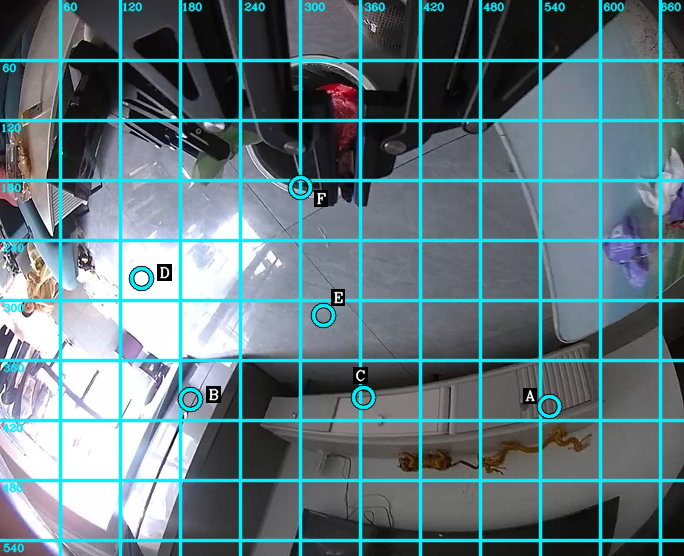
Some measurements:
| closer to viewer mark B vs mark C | mark C |
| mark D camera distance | 54.8 inches |
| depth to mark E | 43.1 inches |
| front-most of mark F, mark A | mark F |
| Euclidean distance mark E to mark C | 19.8 inches |
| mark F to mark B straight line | 73.8 inches |
